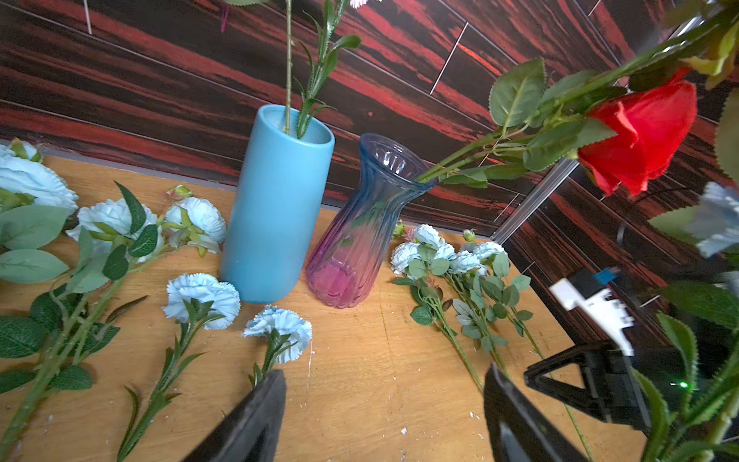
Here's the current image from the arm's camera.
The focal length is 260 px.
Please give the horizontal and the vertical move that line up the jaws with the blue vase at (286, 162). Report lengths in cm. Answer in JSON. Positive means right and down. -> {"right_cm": -8.2, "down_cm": -3.7}
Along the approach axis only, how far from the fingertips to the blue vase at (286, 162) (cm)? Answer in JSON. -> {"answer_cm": 17.0}
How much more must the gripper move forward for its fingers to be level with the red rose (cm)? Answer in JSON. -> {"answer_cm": 10.4}
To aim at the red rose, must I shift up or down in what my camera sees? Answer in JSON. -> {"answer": "up"}
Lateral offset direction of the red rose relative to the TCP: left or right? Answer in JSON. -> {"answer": "right"}
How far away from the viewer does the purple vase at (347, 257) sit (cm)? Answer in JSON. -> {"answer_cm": 33.2}
